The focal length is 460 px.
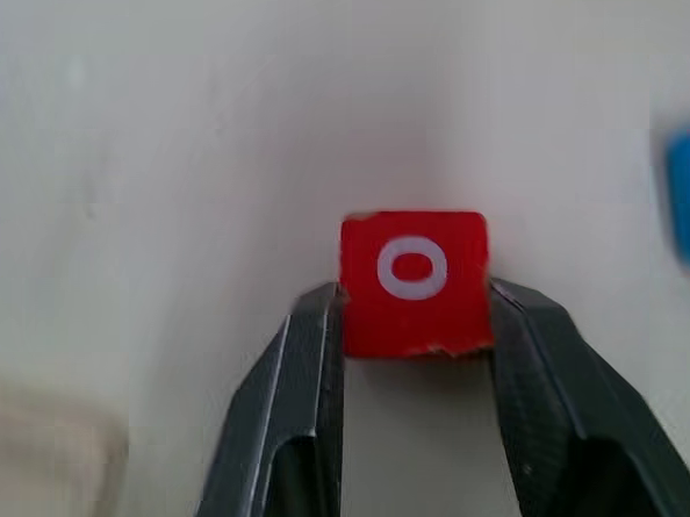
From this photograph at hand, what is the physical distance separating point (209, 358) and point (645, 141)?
114 mm

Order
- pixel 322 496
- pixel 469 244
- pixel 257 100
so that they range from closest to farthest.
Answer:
pixel 322 496, pixel 469 244, pixel 257 100

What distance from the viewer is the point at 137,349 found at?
0.108 metres

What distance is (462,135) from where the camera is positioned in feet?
0.374

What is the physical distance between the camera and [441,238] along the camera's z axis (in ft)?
0.315

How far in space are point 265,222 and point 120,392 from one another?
0.171 feet

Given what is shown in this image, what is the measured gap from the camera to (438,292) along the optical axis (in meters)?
0.093

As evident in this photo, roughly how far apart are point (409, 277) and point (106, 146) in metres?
0.092

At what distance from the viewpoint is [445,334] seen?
0.090 m

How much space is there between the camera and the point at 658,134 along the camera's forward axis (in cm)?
10.6

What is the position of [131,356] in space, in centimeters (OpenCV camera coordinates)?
(-5.0, 2.3, 10.8)

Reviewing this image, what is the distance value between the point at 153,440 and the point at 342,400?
0.165 ft

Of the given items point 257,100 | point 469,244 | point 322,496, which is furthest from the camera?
point 257,100

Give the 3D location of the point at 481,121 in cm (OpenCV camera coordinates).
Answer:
(3.4, -3.4, 11.3)

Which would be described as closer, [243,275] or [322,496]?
[322,496]

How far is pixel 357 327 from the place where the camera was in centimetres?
9.2

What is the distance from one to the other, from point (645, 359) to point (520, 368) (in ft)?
0.137

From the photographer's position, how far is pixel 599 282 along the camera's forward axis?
101 millimetres

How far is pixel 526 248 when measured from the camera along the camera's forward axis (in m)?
0.106

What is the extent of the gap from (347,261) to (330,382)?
0.117 feet

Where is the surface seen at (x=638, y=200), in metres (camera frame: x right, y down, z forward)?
(0.067, -0.013, 0.104)
